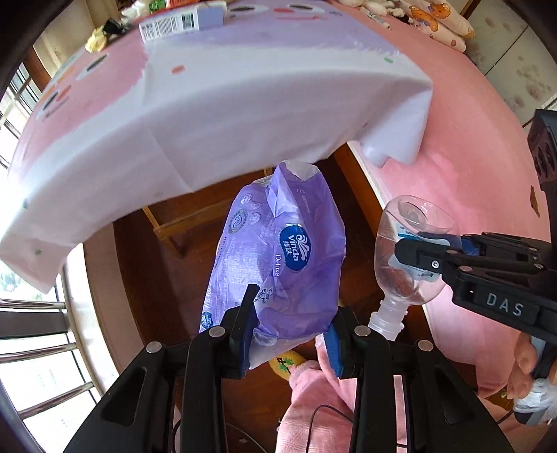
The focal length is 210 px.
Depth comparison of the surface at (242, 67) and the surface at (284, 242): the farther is the surface at (242, 67).
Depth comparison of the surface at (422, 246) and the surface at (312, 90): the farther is the surface at (312, 90).
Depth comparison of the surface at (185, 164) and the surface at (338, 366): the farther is the surface at (185, 164).
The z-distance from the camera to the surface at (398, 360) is 62 millimeters.
